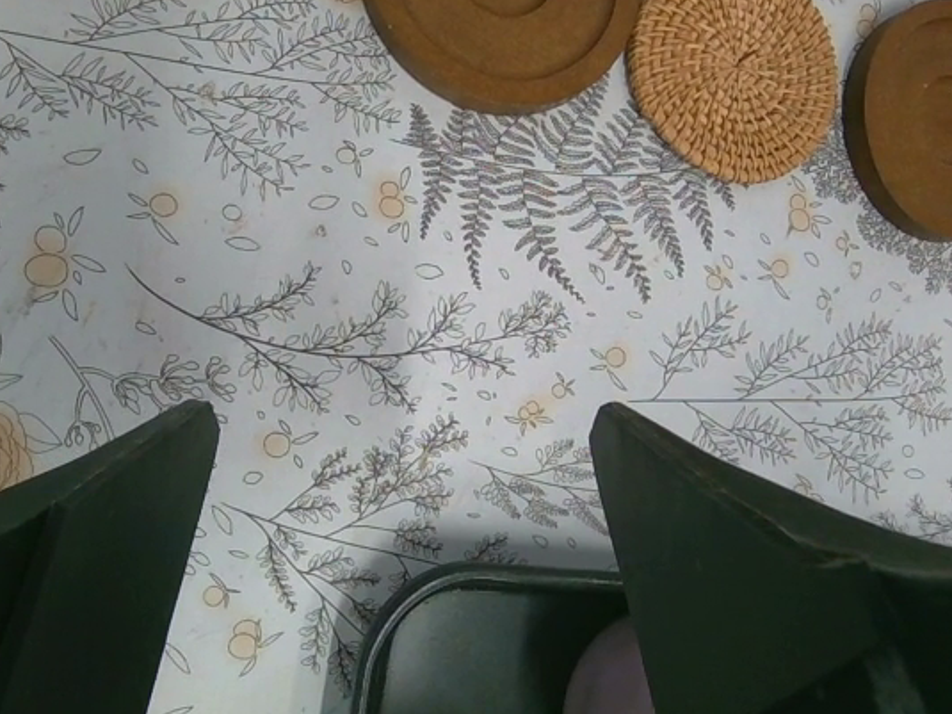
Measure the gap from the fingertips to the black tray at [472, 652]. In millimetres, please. 146 millimetres
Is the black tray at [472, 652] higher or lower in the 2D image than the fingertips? lower
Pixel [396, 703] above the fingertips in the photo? no
